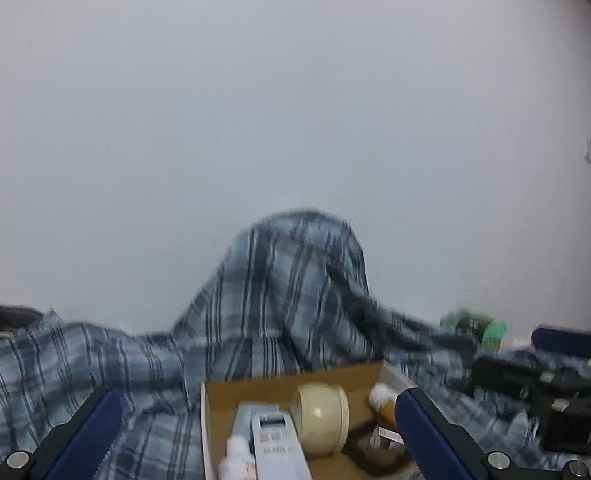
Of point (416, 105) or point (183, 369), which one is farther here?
point (416, 105)

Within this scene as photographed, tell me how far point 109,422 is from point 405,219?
22.93 inches

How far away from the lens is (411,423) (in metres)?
0.092

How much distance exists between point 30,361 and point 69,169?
11.54 inches

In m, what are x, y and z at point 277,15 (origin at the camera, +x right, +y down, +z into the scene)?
(-0.018, -0.400, 0.480)

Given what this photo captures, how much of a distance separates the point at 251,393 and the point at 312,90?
47.0 centimetres

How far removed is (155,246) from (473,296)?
663 mm

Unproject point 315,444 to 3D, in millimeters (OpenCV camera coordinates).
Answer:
(23, 186, 260)

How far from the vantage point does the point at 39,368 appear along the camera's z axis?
0.276 metres

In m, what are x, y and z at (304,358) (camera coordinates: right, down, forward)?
(0.013, 0.142, 0.380)

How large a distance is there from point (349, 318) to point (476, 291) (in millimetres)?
418

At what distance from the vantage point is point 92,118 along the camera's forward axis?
41.8cm

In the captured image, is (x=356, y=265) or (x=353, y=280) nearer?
(x=353, y=280)

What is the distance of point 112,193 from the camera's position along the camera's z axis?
44.2 centimetres

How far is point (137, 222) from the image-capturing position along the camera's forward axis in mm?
458

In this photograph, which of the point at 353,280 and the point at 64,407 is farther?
the point at 353,280

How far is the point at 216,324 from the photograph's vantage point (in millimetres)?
341

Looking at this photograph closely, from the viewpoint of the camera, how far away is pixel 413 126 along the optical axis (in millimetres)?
576

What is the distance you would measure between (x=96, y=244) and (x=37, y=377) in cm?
23.0

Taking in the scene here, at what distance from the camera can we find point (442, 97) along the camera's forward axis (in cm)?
58.9

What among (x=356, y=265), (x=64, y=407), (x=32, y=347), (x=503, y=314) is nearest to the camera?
(x=64, y=407)

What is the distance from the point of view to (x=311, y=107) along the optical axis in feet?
1.699

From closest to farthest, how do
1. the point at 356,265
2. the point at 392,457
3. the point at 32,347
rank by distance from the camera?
1. the point at 392,457
2. the point at 32,347
3. the point at 356,265
